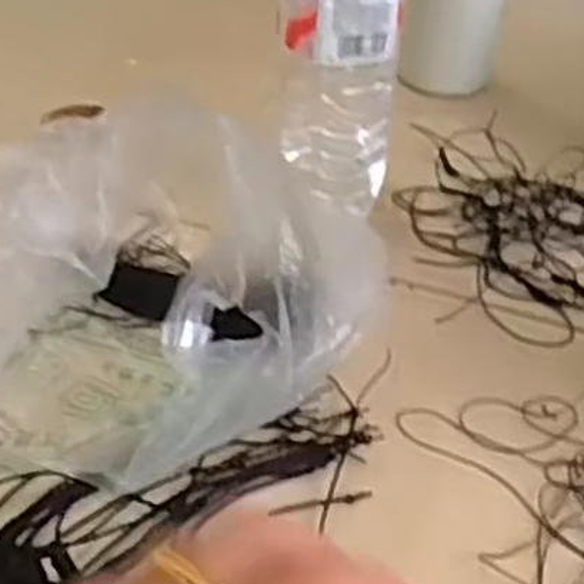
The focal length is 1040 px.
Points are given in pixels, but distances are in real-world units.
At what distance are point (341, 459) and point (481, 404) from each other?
0.272 ft

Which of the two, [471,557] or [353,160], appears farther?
[353,160]

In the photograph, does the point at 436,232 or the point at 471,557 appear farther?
the point at 436,232

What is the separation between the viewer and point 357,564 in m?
0.259

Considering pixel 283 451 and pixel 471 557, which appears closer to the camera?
pixel 471 557

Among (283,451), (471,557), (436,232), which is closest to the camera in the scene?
(471,557)

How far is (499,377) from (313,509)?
13.4 centimetres

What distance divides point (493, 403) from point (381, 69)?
0.673ft

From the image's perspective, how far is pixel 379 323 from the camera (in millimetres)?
547

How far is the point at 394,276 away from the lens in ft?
1.939

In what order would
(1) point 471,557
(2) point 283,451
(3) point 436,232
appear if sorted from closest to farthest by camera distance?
(1) point 471,557 < (2) point 283,451 < (3) point 436,232

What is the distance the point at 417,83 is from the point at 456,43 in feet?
0.134

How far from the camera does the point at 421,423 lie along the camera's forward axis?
0.496 meters

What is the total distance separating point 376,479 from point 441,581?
0.207ft

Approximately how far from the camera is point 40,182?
51.6cm

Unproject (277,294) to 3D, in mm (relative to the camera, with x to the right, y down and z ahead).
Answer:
(-6, 1, 410)

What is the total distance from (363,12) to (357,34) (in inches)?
0.49

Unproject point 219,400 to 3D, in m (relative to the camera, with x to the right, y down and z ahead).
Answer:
(-0.030, 0.045, 0.428)

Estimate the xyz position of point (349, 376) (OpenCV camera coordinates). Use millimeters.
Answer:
(29, 43, 519)

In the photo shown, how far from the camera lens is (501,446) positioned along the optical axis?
0.486m

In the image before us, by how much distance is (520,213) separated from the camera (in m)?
0.639

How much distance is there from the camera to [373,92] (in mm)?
608

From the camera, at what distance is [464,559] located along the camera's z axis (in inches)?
16.84
